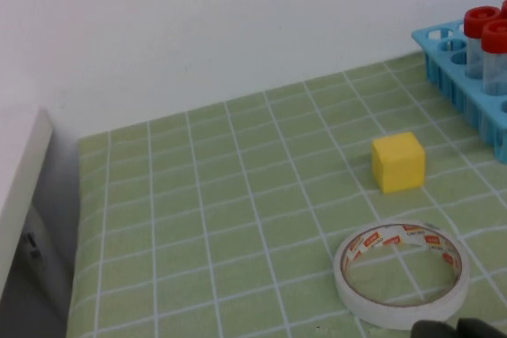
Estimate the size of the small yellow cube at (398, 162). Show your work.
Actual size ~ 5.2 cm
Opposite edges: (393, 134), (404, 189)
Size in pixels = sqrt((404 - 393)**2 + (189 - 134)**2) = 56 px
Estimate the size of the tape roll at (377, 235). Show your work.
Actual size ~ 9.5 cm
Opposite edges: (334, 275), (468, 275)
Size in pixels = 468 - 334 = 134 px
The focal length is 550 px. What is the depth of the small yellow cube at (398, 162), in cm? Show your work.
Depth = focal length * actual size / size in pixels = 550 * 5.2 / 56 = 51.1 cm
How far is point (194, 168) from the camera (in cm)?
61.3
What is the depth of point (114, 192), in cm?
60.7
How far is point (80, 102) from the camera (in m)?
0.698
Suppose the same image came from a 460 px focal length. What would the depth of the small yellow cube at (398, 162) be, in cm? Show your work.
Depth = focal length * actual size / size in pixels = 460 * 5.2 / 56 = 42.7 cm
